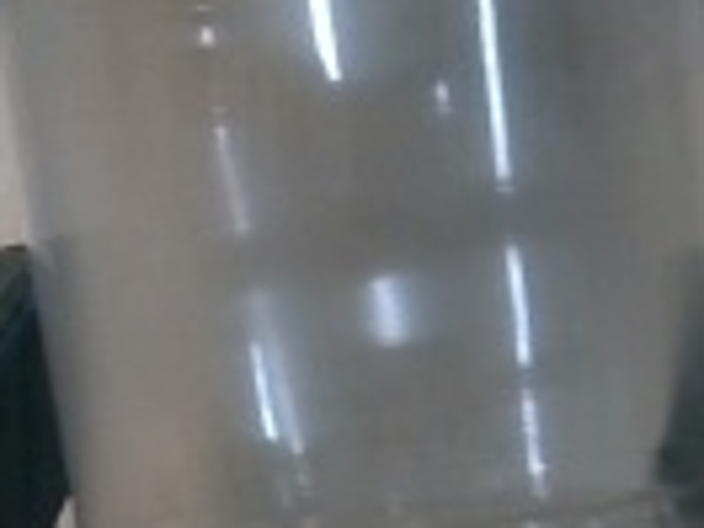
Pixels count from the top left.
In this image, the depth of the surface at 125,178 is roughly 0.075 meters.
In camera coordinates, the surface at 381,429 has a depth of 0.074 meters.
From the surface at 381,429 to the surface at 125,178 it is 0.023 meters.
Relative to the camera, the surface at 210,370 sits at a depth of 0.075 meters.
